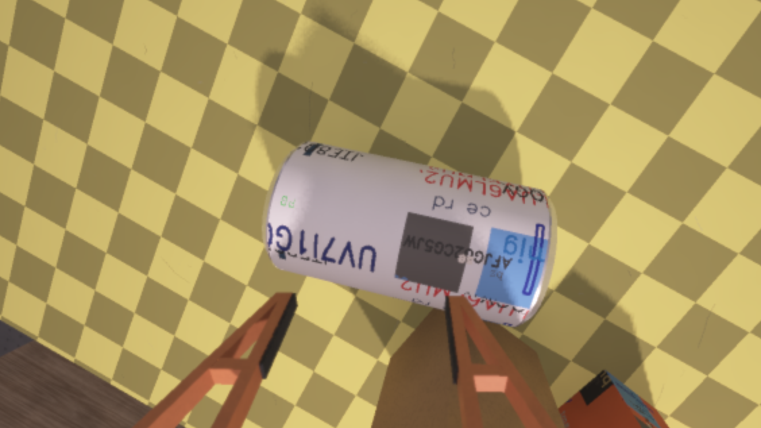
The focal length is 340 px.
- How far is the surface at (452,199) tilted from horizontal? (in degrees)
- 48 degrees
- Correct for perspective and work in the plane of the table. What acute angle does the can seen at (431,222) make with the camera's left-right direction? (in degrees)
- 10 degrees
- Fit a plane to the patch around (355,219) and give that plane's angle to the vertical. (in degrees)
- 74 degrees
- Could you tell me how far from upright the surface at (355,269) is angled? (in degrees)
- 67 degrees
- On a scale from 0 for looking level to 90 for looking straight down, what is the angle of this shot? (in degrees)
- 72 degrees
